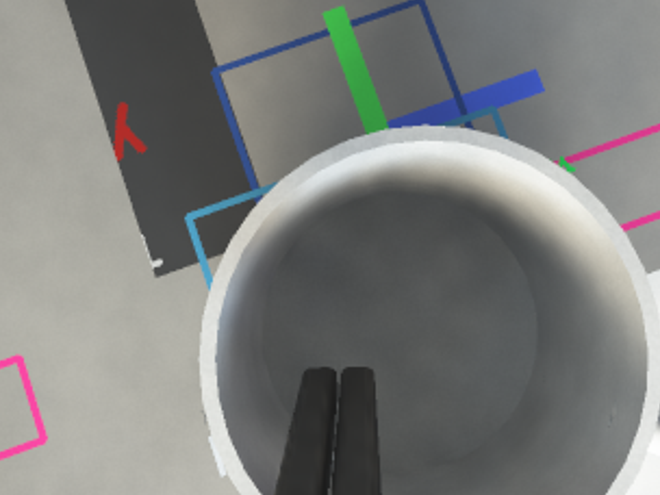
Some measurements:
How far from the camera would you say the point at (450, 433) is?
25.6 centimetres.
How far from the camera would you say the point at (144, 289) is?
26.3 centimetres.
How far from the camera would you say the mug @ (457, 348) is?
25.7 centimetres.
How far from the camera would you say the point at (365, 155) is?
17.2 centimetres.
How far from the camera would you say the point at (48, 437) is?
26.2 centimetres.
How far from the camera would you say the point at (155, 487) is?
26.1 centimetres.
